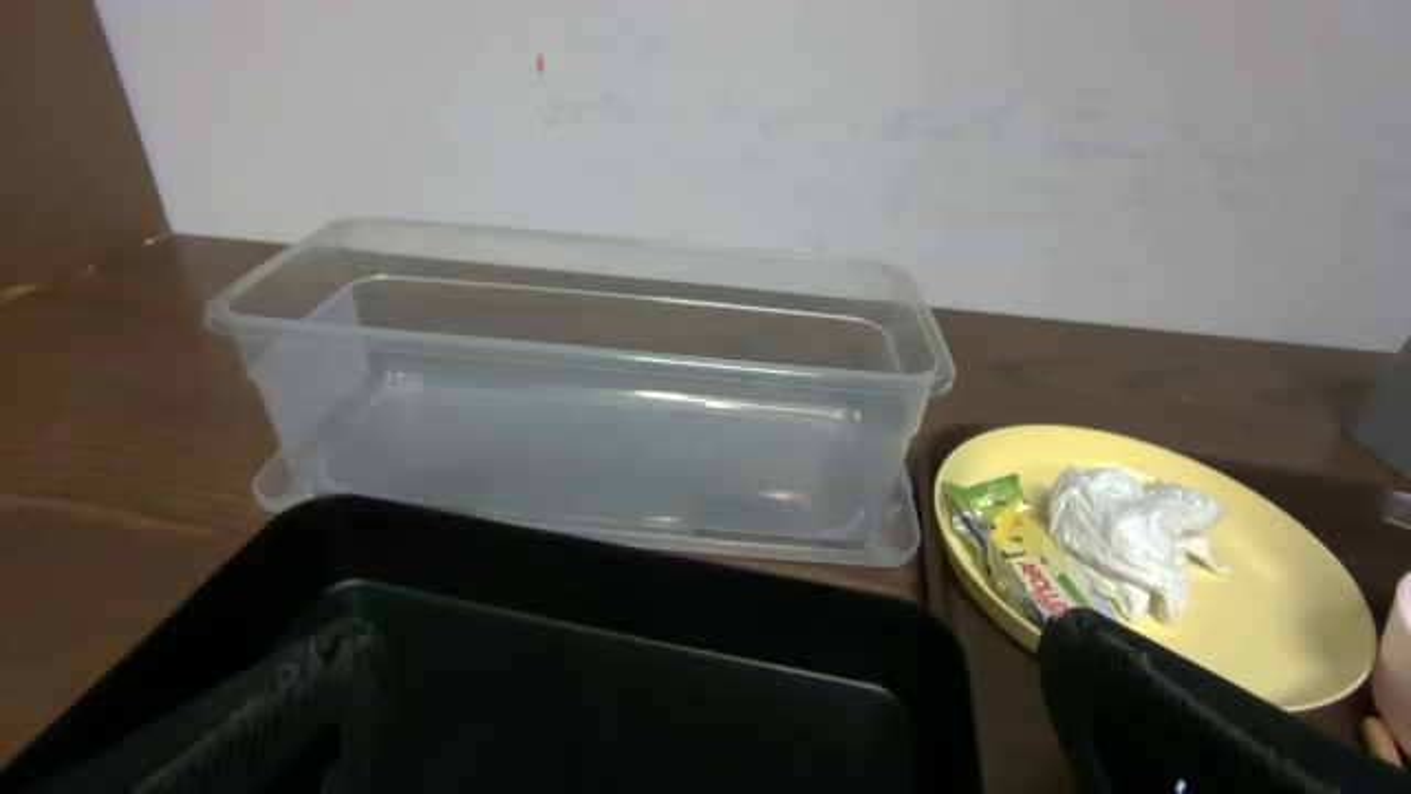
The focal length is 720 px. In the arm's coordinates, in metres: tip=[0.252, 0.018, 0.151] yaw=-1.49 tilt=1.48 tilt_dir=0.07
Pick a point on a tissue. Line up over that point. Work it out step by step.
Tissue: at (1125, 526)
Going straight down, the gripper lands: below the picture
Error right in the picture ≈ 0.199 m
Error up in the picture ≈ 0.179 m
Picture right, in the arm's axes = (cos(yaw), sin(yaw)) = (cos(-1.49), sin(-1.49)) = (0.081, -0.997)
Picture up, in the arm's axes = (-sin(yaw), cos(yaw)) = (0.997, 0.081)
Move = error right * picture right + error up * picture up = 0.199 * (0.081, -0.997) + 0.179 * (0.997, 0.081) = (0.195, -0.184) m
Goal = tip + move = (0.252, 0.018) + (0.195, -0.184) = (0.447, -0.166) m
Length of the move = sqrt(0.195^2 + (-0.184)^2) = 0.268 m
Already lined up (within 0.02 m)? 0.268 >= 0.02, so no
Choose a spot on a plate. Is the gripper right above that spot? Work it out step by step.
Plate: at (1257, 596)
Going straight down, the gripper lands: below the picture
Error right in the picture ≈ 0.276 m
Error up in the picture ≈ 0.174 m
Picture right, in the arm's axes = (cos(yaw), sin(yaw)) = (cos(-1.49), sin(-1.49)) = (0.081, -0.997)
Picture up, in the arm's axes = (-sin(yaw), cos(yaw)) = (0.997, 0.081)
Move = error right * picture right + error up * picture up = 0.276 * (0.081, -0.997) + 0.174 * (0.997, 0.081) = (0.196, -0.261) m
Goal = tip + move = (0.252, 0.018) + (0.196, -0.261) = (0.448, -0.243) m
Length of the move = sqrt(0.196^2 + (-0.261)^2) = 0.326 m
Lined up (within 0.02 m)? 0.326 >= 0.02, so no
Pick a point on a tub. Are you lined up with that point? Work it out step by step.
Tub: at (587, 378)
Going straight down, the gripper lands: below the picture
Error right in the picture ≈ -0.043 m
Error up in the picture ≈ 0.194 m
Picture right, in the arm's axes = (cos(yaw), sin(yaw)) = (cos(-1.49), sin(-1.49)) = (0.081, -0.997)
Picture up, in the arm's axes = (-sin(yaw), cos(yaw)) = (0.997, 0.081)
Move = error right * picture right + error up * picture up = -0.043 * (0.081, -0.997) + 0.194 * (0.997, 0.081) = (0.190, 0.059) m
Goal = tip + move = (0.252, 0.018) + (0.190, 0.059) = (0.442, 0.077) m
Length of the move = sqrt(0.190^2 + 0.059^2) = 0.199 m
Lined up (within 0.02 m)? 0.199 >= 0.02, so no
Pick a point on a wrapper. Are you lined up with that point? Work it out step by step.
Wrapper: at (1019, 550)
Going straight down, the gripper lands: below the picture
Error right in the picture ≈ 0.162 m
Error up in the picture ≈ 0.188 m
Picture right, in the arm's axes = (cos(yaw), sin(yaw)) = (cos(-1.49), sin(-1.49)) = (0.081, -0.997)
Picture up, in the arm's axes = (-sin(yaw), cos(yaw)) = (0.997, 0.081)
Move = error right * picture right + error up * picture up = 0.162 * (0.081, -0.997) + 0.188 * (0.997, 0.081) = (0.201, -0.146) m
Goal = tip + move = (0.252, 0.018) + (0.201, -0.146) = (0.453, -0.128) m
Length of the move = sqrt(0.201^2 + (-0.146)^2) = 0.248 m
Lined up (within 0.02 m)? 0.248 >= 0.02, so no
